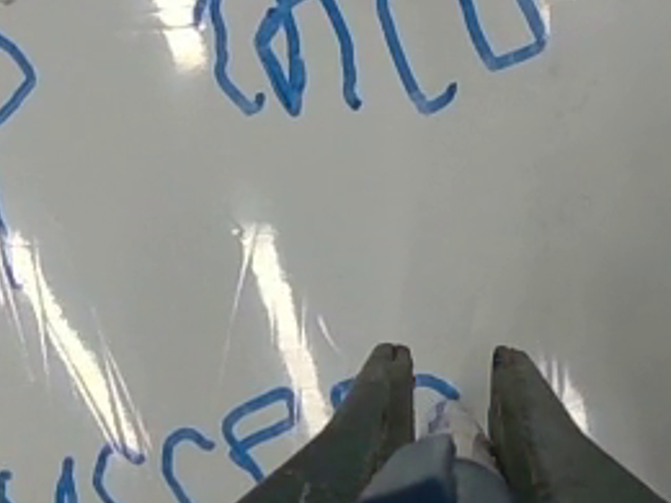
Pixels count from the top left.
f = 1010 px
Question: The point at (55, 285) or the point at (543, 21), farther from camera?
Answer: point at (55, 285)

Question: Find the depth of the point at (323, 205). [millimeters] No need to be exact. Just the number.
Answer: 210

Question: what is distance of the point at (352, 264) to the camera
[millimeters] No need to be exact. Just the number.
Answer: 211

Question: What depth would a depth sensor at the camera report for the point at (553, 450), in millimeters? No need to be exact. Just the number.
Answer: 102

Question: what depth is the point at (656, 460) at
[millimeters] No need to be exact. Just the number.
Answer: 202

Question: What distance separates the point at (9, 171) from the camera, in millimeters? No need to be exact. Just the number.
Answer: 228

Question: What distance is there between the point at (553, 450) and the point at (323, 205), in millimeters? No need to be exact. Just the number.
Answer: 115

